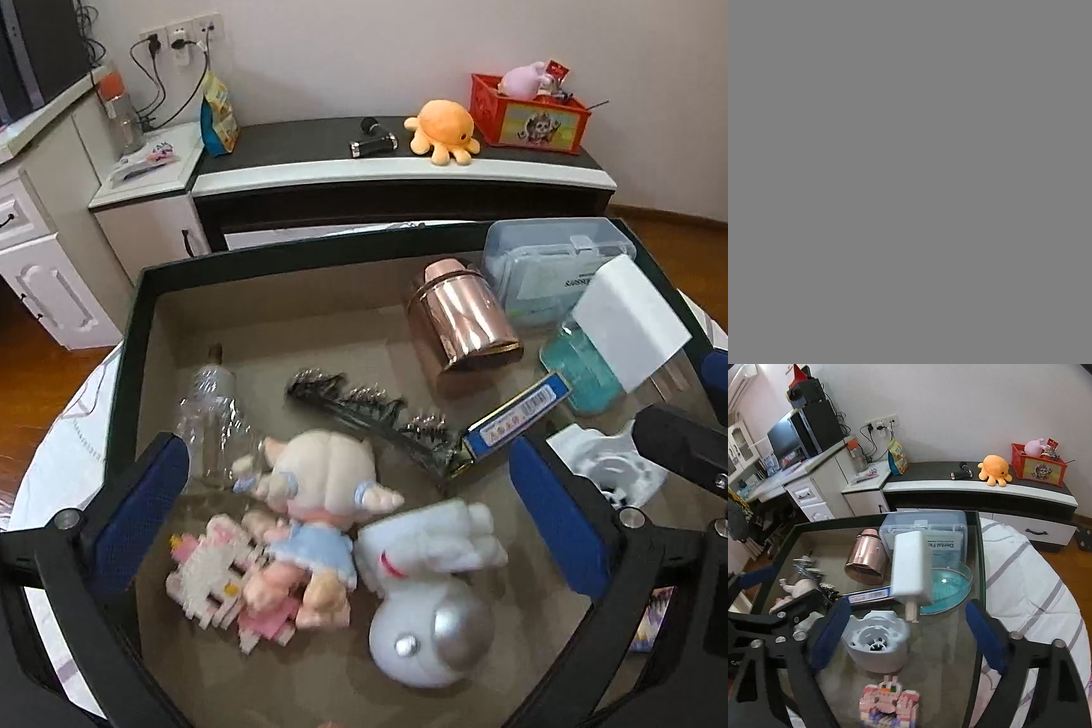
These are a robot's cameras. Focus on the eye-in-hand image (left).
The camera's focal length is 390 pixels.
Judging from the image, the copper tin seen at (x=459, y=313) is about 0.06 m long.
